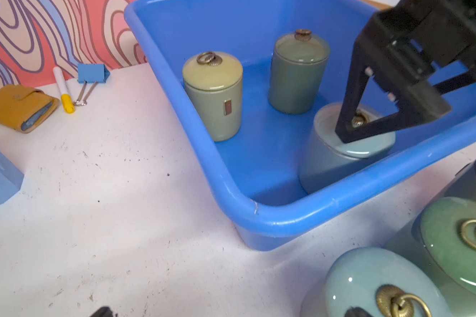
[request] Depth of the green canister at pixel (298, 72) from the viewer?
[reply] 34.0 centimeters
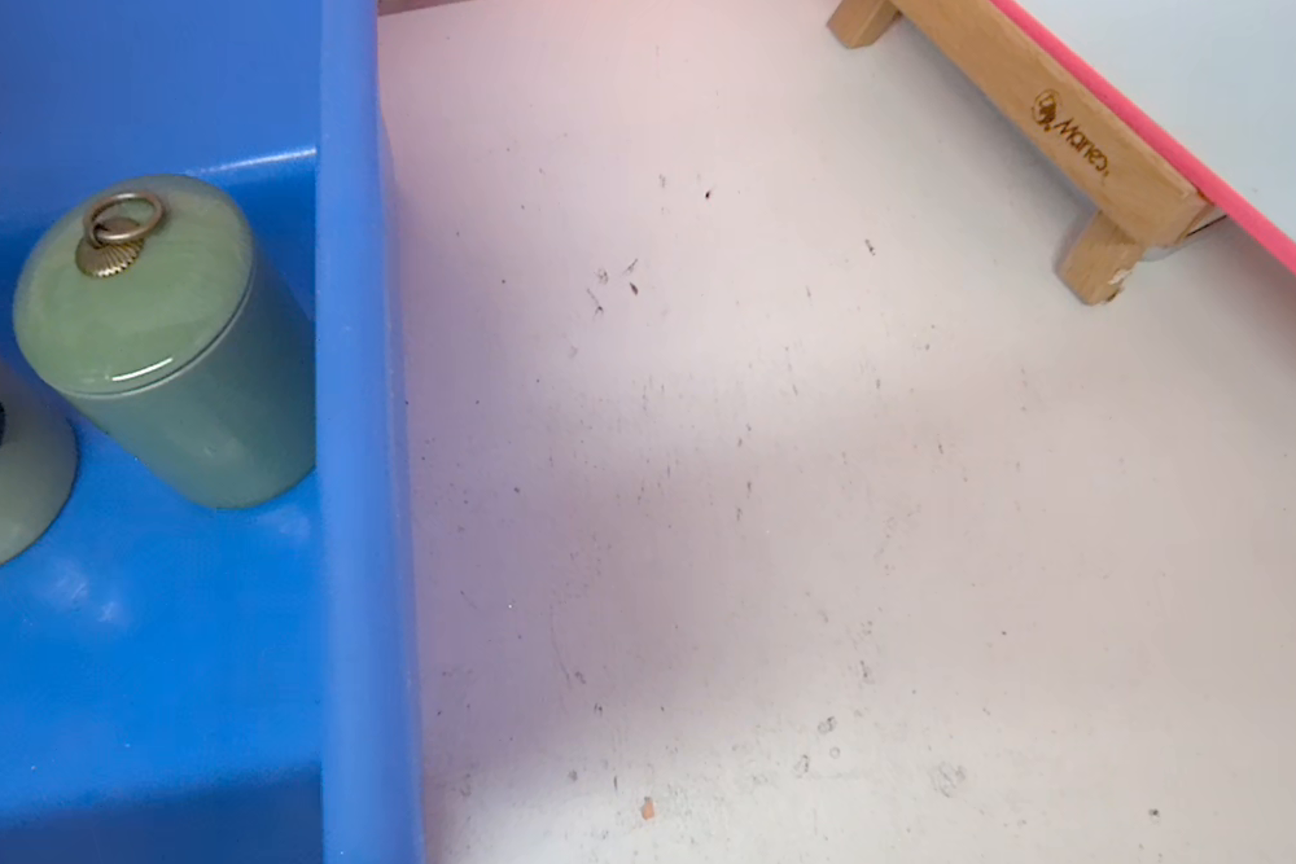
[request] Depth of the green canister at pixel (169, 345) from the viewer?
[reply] 27.2 centimeters
